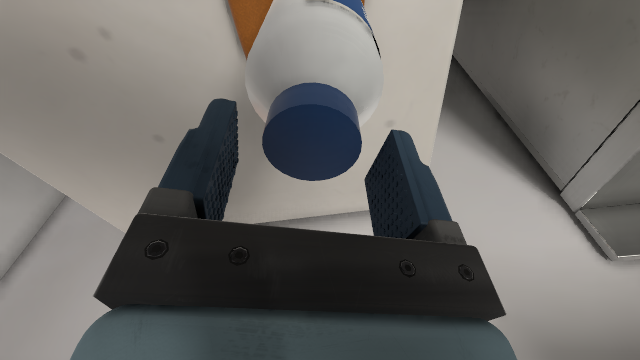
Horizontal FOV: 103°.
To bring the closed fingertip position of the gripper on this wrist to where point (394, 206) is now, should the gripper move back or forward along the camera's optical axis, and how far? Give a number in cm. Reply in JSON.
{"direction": "back", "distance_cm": 2.2}

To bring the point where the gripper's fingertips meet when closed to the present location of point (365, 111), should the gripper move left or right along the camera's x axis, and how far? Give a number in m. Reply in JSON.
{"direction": "right", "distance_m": 0.032}

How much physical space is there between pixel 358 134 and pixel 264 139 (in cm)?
4.3

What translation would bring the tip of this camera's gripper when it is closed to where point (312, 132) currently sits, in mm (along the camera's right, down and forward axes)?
(2, -4, -15)

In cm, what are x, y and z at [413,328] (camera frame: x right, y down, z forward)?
(2.1, 3.4, 5.9)

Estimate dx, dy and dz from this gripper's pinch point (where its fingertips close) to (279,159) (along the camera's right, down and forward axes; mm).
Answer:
(-15, 7, -2)

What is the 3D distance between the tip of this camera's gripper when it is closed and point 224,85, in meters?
0.207

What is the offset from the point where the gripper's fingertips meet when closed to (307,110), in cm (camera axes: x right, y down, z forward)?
(0.0, -1.2, -2.3)

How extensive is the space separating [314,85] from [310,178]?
0.048 m

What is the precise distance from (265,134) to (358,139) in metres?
0.042

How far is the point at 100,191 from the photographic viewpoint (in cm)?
42.6

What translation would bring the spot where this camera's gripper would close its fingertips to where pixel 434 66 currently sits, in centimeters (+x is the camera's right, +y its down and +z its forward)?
(12.8, -10.4, 14.6)

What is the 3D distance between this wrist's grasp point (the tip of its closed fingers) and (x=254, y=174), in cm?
28.8

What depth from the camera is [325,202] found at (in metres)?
0.462

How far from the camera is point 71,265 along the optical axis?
0.537m

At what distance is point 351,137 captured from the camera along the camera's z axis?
0.385ft

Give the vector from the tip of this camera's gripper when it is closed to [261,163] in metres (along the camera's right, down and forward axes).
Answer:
(-0.082, -0.007, 0.253)

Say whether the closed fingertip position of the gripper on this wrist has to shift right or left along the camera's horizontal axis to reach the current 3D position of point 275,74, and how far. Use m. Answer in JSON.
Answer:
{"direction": "left", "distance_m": 0.018}

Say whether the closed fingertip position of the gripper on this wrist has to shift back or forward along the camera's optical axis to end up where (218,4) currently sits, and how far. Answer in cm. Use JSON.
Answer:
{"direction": "forward", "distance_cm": 9.9}

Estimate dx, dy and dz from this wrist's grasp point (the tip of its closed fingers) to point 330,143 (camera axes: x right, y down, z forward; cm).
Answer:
(1.0, 0.0, -1.0)
